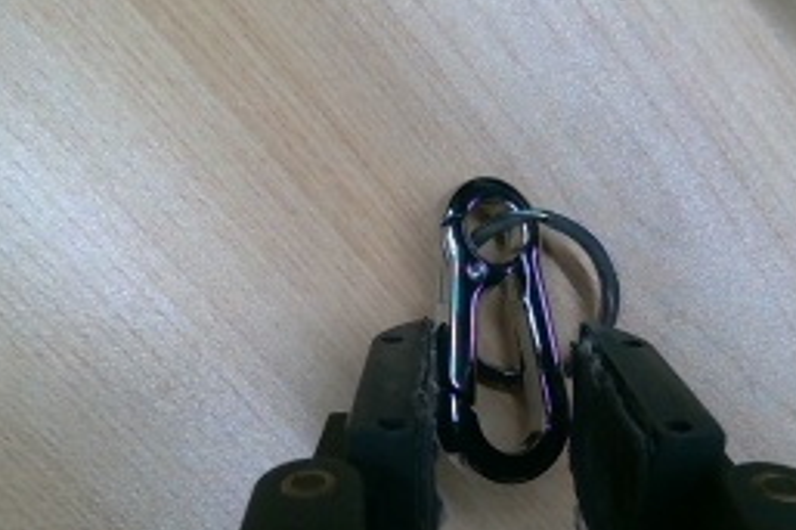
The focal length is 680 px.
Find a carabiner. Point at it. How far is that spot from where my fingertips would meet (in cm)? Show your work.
Where the fingertips would meet: pixel (504, 395), depth ≈ 11.2 cm
Carabiner: pixel (472, 271), depth ≈ 9.3 cm
Forward = object depth − fingertip depth = 9.3 − 11.2 = -1.9 cm
Right of the fingertips ≈ -0.6 cm
Down from the fingertips ≈ -1.8 cm
Total distance = √(forward² + right² + down²) = √((-1.9)² + (-0.6)² + (-1.8)²) = 2.7 cm
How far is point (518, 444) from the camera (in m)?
0.11
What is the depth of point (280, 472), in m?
0.07
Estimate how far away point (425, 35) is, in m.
0.11
